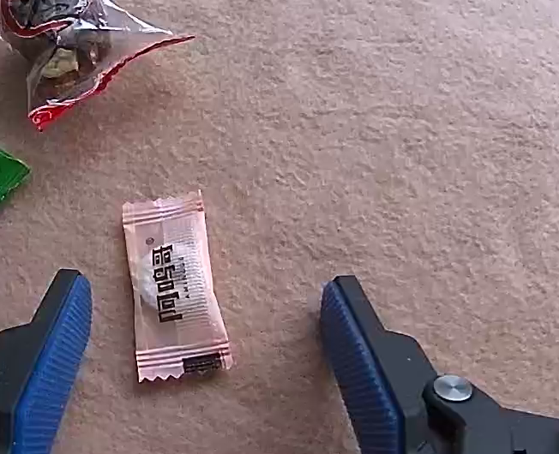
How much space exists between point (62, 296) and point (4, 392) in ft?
0.108

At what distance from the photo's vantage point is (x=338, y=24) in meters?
0.174

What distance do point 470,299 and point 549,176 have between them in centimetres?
4.9

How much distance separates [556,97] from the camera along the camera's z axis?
0.159 m

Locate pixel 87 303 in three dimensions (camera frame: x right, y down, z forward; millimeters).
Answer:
(-45, 19, 121)

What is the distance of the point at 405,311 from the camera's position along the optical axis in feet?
0.428

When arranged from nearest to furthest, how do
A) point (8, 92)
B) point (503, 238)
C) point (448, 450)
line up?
point (448, 450) → point (503, 238) → point (8, 92)

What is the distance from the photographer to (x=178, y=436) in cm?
11.6

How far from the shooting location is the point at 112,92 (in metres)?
0.161

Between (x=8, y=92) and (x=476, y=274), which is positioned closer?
(x=476, y=274)

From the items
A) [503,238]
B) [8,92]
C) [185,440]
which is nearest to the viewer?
[185,440]

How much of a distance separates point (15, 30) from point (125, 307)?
0.310 ft

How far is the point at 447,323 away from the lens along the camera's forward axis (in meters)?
0.129

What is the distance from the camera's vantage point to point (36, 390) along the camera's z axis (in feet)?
0.254

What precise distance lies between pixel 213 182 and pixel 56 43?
6.3cm

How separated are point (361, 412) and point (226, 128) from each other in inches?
3.69

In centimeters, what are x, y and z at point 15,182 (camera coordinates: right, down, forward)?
(-7.8, -1.2, 14.3)

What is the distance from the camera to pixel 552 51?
16.9cm

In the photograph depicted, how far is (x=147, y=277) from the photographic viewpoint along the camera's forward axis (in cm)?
12.8

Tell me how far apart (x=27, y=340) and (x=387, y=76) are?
0.430 ft

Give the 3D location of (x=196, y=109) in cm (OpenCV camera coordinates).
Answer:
(-2.5, -3.6, 15.8)

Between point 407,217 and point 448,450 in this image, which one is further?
point 407,217
